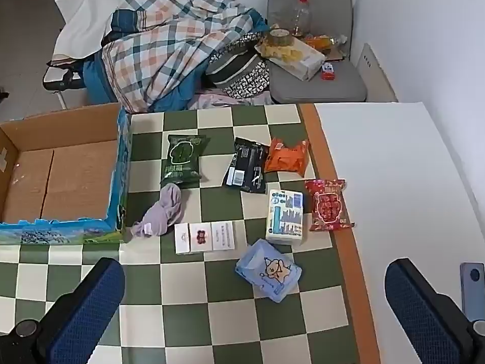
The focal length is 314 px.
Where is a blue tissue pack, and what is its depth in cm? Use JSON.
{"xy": [269, 274], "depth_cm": 51.6}
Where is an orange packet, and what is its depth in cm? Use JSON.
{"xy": [287, 156], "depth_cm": 63.8}
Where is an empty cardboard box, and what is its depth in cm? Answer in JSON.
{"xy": [54, 182], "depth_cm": 59.3}
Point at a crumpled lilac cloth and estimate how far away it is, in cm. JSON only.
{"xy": [164, 217], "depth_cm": 54.6}
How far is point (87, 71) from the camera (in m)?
1.178
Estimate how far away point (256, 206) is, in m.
0.612
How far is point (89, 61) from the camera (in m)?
1.170
